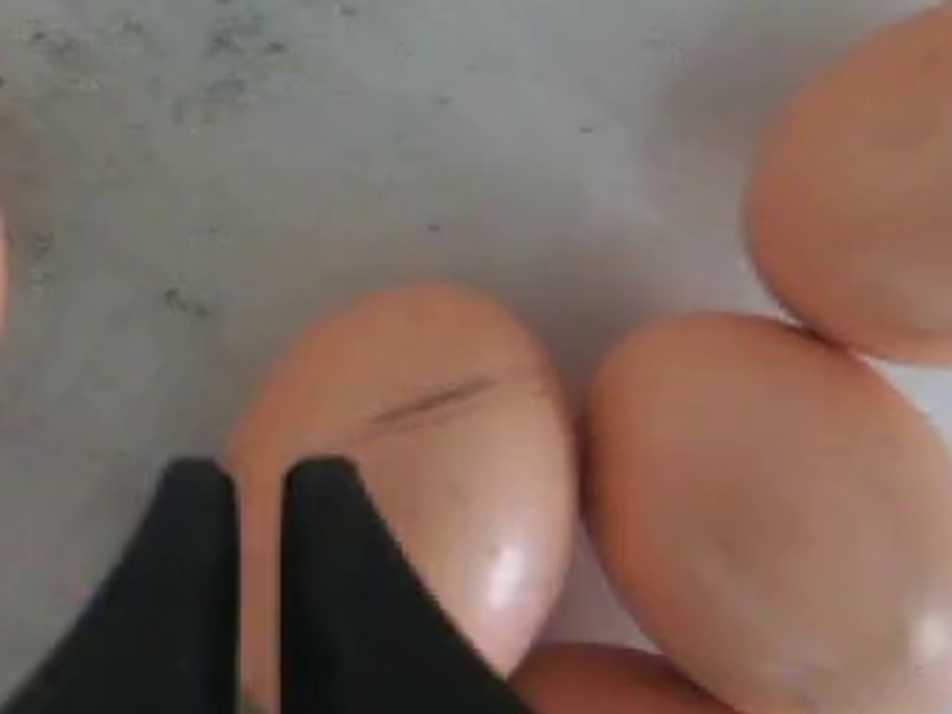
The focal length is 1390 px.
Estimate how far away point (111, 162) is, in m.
0.184
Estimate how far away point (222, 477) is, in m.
0.115
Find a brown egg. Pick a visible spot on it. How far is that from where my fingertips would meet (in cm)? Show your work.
Where the fingertips would meet: pixel (268, 559), depth ≈ 12.0 cm
Brown egg: pixel (786, 522), depth ≈ 15.2 cm
Ahead = object depth - fingertip depth = 15.2 - 12.0 = 3.2 cm
Right of the fingertips ≈ 5.6 cm
Down from the fingertips ≈ 0.4 cm
Distance = sqrt(ahead^2 + right^2 + down^2) = sqrt(3.2^2 + 5.6^2 + 0.4^2) = 6.5 cm
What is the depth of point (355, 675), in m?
0.084
